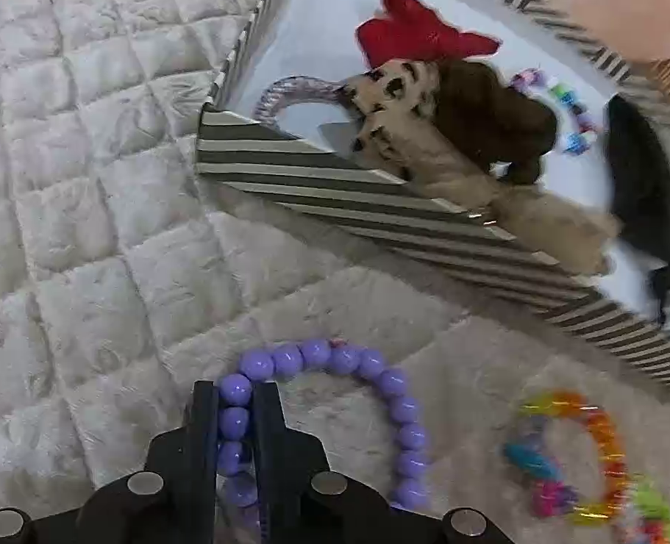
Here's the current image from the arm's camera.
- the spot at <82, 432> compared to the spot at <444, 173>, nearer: the spot at <82, 432>
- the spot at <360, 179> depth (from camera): 5.2 inches
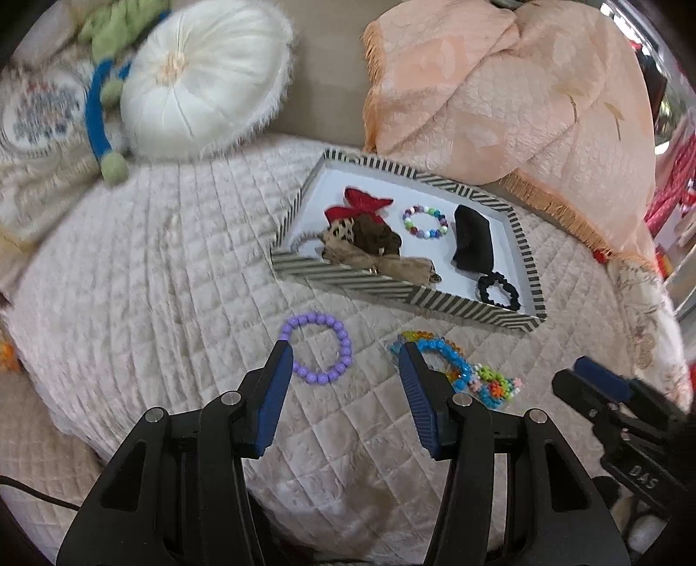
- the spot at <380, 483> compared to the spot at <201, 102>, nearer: the spot at <380, 483>
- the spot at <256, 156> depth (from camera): 16.5 inches
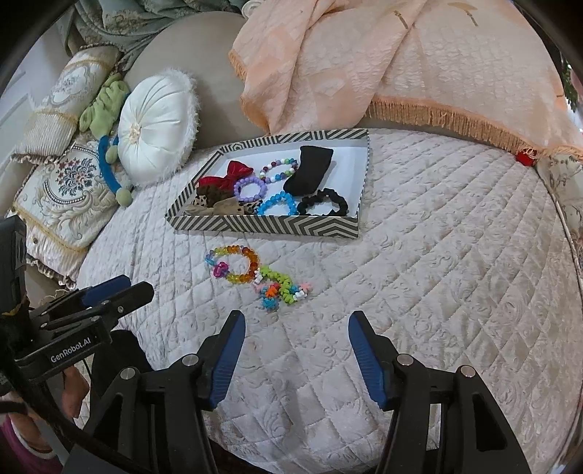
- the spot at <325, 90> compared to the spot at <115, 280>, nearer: the spot at <115, 280>
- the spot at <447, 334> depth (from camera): 6.4 inches
